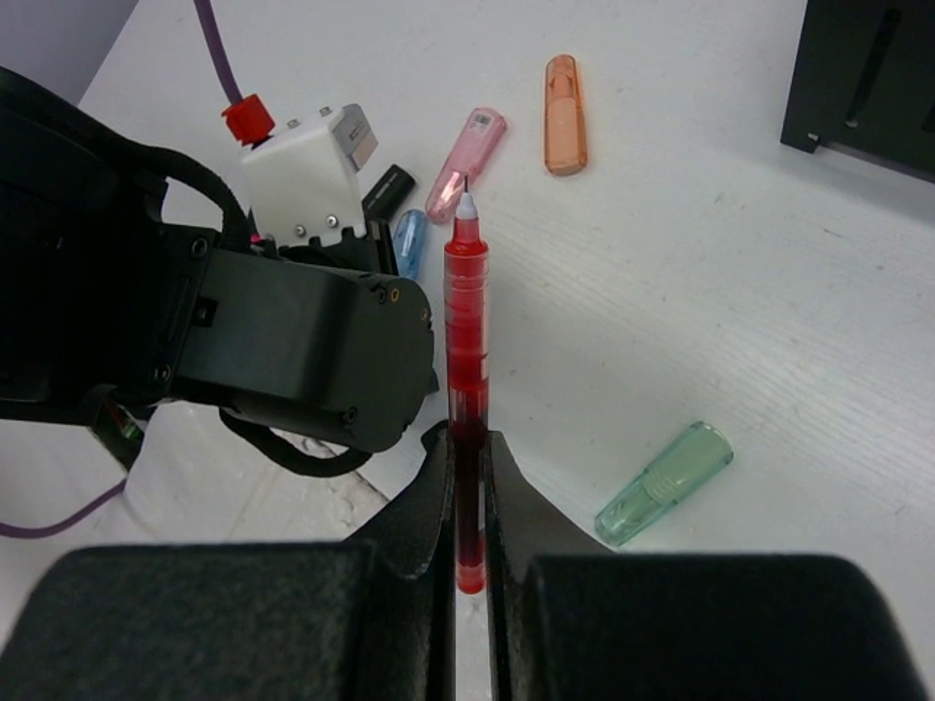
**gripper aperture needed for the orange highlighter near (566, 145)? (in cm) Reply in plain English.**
I'd estimate 2.4 cm.

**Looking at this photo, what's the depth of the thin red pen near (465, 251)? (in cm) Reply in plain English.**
I'd estimate 11.5 cm.

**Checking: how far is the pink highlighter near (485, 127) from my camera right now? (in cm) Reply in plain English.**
Roughly 39.0 cm.

